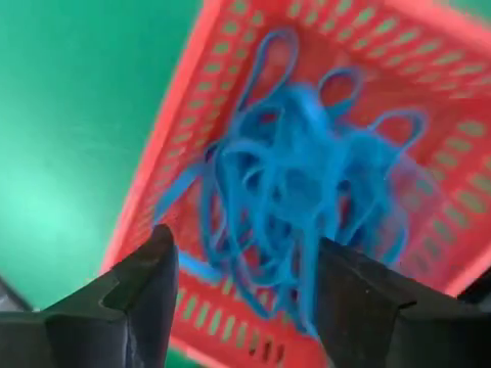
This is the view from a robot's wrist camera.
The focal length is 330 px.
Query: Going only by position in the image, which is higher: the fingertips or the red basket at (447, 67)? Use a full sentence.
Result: In the image, the red basket at (447, 67) appears higher than the fingertips.
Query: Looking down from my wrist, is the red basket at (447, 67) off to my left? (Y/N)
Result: N
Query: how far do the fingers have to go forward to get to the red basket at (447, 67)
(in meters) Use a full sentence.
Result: Ignoring sideways offset, the red basket at (447, 67) is ahead of the fingertips along the tool axis by 0.012 m.
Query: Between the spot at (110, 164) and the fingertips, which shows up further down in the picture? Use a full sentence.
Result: The fingertips are further down in the picture.
